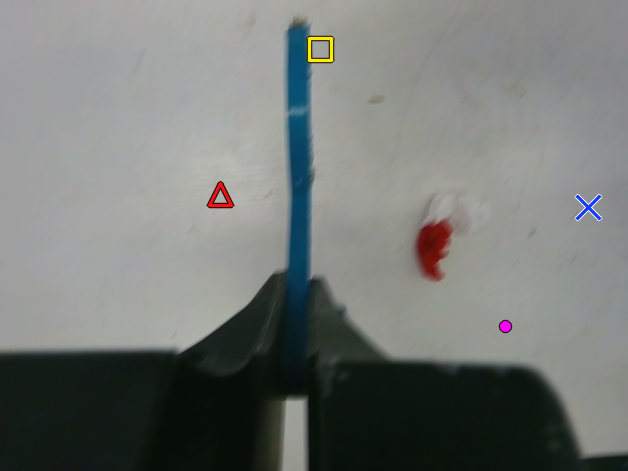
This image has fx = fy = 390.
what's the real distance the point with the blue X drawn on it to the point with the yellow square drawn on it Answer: About 0.280 m.
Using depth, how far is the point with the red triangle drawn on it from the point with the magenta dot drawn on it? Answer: I get 0.286 m.
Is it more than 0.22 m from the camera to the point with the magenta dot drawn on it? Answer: Yep.
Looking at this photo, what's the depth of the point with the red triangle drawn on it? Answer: Roughly 0.334 m.
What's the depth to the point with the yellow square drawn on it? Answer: Looks like 0.327 m.
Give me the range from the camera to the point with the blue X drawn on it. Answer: Maybe 0.349 m.
